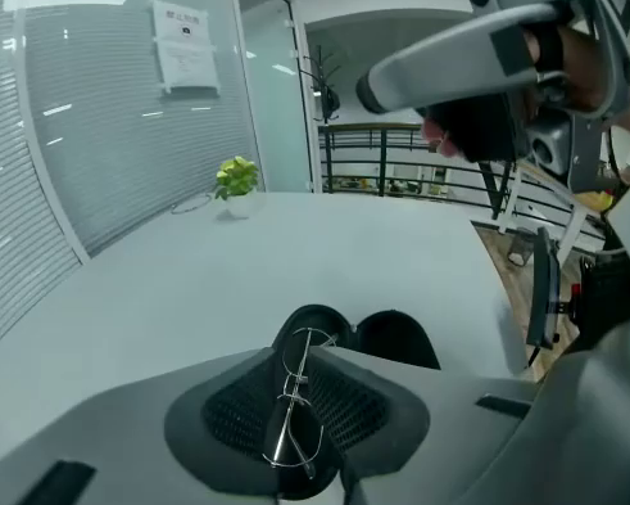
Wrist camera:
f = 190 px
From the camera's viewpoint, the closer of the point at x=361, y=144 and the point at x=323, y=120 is the point at x=323, y=120.
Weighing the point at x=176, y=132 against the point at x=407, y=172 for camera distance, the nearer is the point at x=176, y=132.
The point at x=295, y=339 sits 0.179 m from the camera.
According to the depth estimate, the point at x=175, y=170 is 0.641 m from the camera.
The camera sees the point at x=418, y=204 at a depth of 0.478 m.
